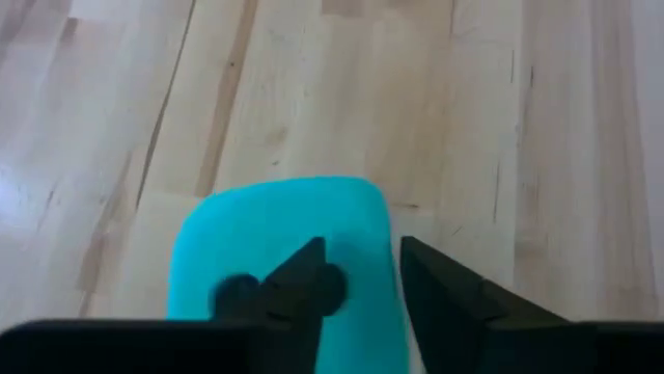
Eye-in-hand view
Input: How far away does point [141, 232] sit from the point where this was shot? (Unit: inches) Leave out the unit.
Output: 7.8
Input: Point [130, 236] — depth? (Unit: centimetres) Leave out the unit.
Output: 19.8
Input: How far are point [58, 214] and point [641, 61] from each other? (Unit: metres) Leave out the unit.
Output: 0.376
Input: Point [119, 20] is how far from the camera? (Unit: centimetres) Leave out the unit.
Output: 23.1
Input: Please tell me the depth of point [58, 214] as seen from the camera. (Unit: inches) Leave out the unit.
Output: 7.9
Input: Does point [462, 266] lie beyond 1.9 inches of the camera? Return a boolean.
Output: True
